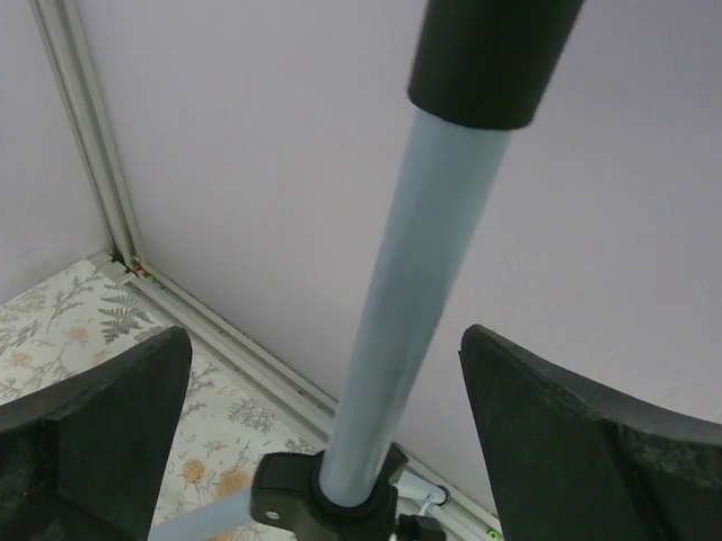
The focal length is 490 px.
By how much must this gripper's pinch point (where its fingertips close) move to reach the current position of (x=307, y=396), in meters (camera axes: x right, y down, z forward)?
(-0.044, 0.108, 0.344)

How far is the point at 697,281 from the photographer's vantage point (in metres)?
0.248

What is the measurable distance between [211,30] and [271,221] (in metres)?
0.156

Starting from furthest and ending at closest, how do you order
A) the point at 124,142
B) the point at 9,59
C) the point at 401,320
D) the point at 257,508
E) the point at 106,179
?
the point at 106,179, the point at 124,142, the point at 9,59, the point at 257,508, the point at 401,320

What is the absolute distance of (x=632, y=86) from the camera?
221 millimetres

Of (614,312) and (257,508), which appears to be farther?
(614,312)

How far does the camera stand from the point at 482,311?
0.339 metres

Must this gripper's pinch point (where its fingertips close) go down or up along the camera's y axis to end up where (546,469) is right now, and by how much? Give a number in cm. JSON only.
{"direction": "down", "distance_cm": 1.7}

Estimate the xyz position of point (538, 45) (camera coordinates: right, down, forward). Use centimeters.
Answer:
(3.0, -3.8, 8.6)

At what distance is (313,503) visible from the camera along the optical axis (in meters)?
0.178

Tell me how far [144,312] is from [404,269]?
490mm

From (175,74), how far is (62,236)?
281 mm

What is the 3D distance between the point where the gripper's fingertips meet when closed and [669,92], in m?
0.183

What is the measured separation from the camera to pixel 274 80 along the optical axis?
13.28 inches

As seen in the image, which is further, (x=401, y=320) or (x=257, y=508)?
(x=257, y=508)

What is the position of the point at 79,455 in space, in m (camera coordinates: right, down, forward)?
(-0.049, 0.032, 0.080)

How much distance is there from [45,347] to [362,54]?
437 mm

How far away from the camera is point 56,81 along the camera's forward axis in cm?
46.8

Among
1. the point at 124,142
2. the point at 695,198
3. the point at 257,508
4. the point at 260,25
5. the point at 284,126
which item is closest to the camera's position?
the point at 257,508

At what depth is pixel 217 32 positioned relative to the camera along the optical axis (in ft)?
1.127

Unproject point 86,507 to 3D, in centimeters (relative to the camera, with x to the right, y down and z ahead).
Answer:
(-4.9, 4.2, 8.2)

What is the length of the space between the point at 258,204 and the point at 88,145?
0.239m

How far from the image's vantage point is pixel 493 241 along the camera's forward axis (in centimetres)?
30.5

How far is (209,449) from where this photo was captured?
1.410 feet

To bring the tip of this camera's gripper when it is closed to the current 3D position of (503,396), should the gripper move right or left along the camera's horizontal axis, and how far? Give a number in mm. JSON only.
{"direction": "right", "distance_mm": 44}

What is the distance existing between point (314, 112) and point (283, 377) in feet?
0.922
